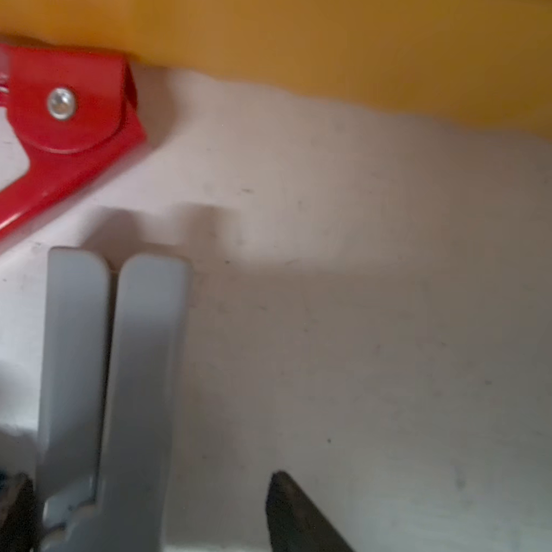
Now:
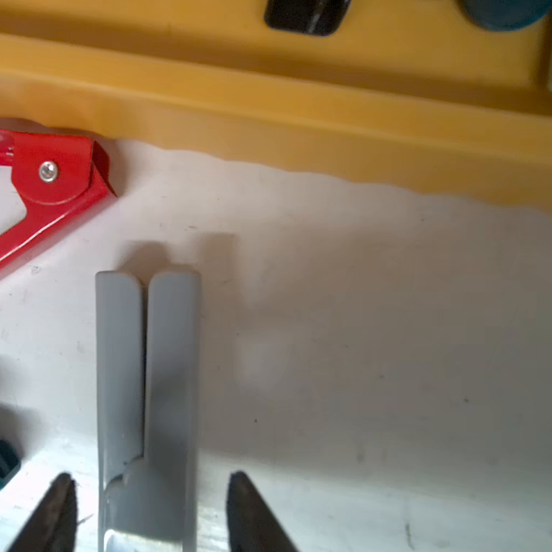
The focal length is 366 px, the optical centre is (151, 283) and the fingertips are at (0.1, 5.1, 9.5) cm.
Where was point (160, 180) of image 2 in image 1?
[209, 127]
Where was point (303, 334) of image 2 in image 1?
[386, 331]
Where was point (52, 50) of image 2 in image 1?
out of view
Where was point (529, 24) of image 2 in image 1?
out of view
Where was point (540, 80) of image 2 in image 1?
out of view
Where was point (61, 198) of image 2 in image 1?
[80, 143]
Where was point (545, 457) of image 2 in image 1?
out of view
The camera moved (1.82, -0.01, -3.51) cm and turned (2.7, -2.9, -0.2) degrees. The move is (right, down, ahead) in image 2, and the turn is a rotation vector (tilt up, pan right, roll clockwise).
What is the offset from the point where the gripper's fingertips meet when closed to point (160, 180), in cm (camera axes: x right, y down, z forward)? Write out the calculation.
Same point in image 1: (209, 127)
Lens distortion: small
Without the rotation = (209, 127) rotated by (-2.7, 2.9, 0.2) degrees = (227, 146)
Disparity in x = 227 - 160 = 67 px
Pixels from centre = 227 - 151 = 76 px
Depth = (focal length * move right - pixels from centre * move ahead) / disparity = (366 * 1.82 - 76 * (-3.51)) / 67 = (666.12 - (-266.76)) / 67 = 932.88 / 67 = 13.9 cm
Right of the camera ≈ 0.3 cm
Down from the camera ≈ -3.6 cm
From the fingertips = (right, down, depth) - fingertips = (0.3, -3.6, 13.9) - (0.1, 5.1, 9.5) = (0.2, -8.7, 4.4) cm
Would closing now pinch that exact spot? no
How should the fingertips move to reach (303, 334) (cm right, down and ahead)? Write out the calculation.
Same point in image 1: (386, 331)
Lens distortion: small
Without the rotation = (386, 331) rotated by (-2.7, 2.9, 0.2) degrees = (415, 352)
Disparity in x = 415 - 303 = 112 px
Pixels from centre = 415 - 151 = 264 px
Depth = (focal length * move right - pixels from centre * move ahead) / disparity = (366 * 1.82 - 264 * (-3.51)) / 112 = (666.12 - (-926.64)) / 112 = 1592.76 / 112 = 14.2 cm
Right of the camera ≈ 5.9 cm
Down from the camera ≈ 1.8 cm
From the fingertips = (right, down, depth) - fingertips = (5.9, 1.8, 14.2) - (0.1, 5.1, 9.5) = (5.8, -3.3, 4.7) cm
Would closing now pinch that exact spot? no
